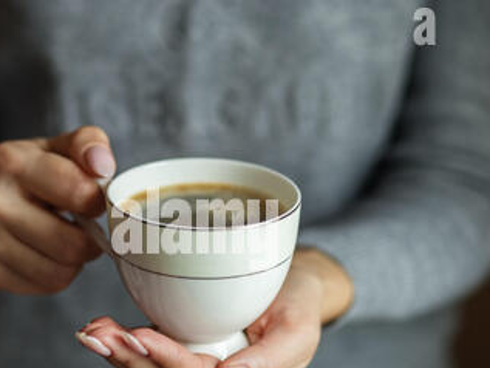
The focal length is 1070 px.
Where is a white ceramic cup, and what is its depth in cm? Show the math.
Position in the image: (193, 272)
Edge pixels: (113, 180), (266, 308)
Apparent size = sqrt((266 - 113)^2 + (308 - 180)^2) = 199 px
Physical size: about 8.8 cm
Depth = focal length * physical size / apparent size = 1070 * 8.8 / 199 = 47.3 cm
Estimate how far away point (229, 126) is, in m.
0.65
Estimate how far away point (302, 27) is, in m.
0.63
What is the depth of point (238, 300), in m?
0.47
